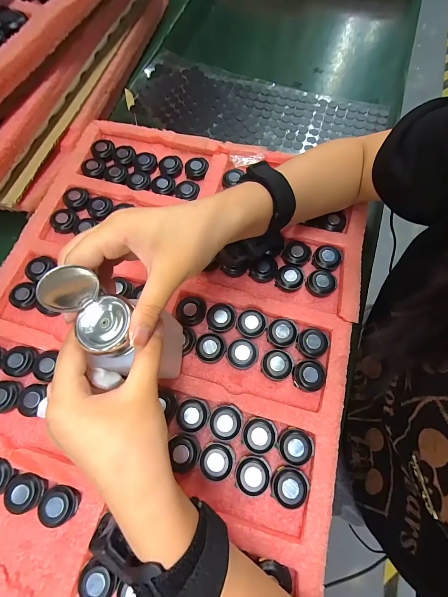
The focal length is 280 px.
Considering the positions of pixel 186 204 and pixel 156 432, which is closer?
pixel 156 432

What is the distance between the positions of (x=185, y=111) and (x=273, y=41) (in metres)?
0.371

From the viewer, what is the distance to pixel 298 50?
60.8cm

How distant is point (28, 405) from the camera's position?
0.851 feet

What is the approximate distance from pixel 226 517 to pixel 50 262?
309 millimetres

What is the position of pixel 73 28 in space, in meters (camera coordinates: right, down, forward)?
(-0.176, -0.317, 0.331)

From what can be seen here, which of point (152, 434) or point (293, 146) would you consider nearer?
point (152, 434)

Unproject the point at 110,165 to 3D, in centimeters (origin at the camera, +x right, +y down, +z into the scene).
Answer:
(-14.7, -17.4, 36.6)

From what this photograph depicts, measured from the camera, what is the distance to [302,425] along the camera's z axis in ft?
0.824

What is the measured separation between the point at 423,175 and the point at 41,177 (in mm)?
399

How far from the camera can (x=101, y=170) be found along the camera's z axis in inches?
14.29

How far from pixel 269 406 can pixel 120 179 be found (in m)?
0.319

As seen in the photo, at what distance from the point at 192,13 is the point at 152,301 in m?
0.726

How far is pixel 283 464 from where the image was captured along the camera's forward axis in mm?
244

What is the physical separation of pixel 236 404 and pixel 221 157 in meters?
0.299

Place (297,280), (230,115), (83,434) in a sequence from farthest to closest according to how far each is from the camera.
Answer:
(230,115), (297,280), (83,434)

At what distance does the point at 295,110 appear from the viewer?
423 millimetres

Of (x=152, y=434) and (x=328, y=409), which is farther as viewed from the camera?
(x=328, y=409)

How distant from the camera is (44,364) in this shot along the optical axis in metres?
0.273

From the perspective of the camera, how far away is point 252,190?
0.216 m

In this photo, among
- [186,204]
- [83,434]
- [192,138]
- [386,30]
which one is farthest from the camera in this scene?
[386,30]

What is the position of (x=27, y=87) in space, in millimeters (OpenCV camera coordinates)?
(-217, -233, 311)

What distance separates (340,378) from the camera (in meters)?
0.262
